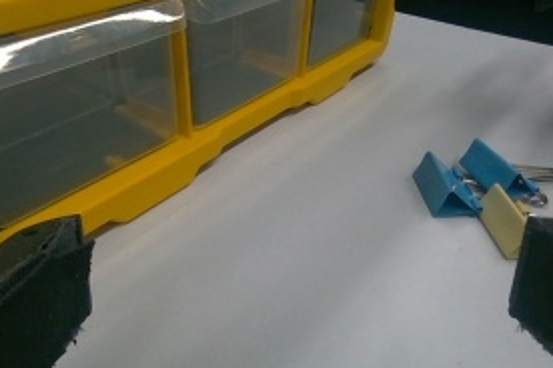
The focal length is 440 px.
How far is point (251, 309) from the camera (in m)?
0.201
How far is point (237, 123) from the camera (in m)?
0.287
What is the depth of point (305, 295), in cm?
20.9
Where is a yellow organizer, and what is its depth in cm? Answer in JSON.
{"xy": [29, 115], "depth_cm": 18.2}
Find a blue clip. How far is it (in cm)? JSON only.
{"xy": [449, 199], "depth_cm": 25.9}
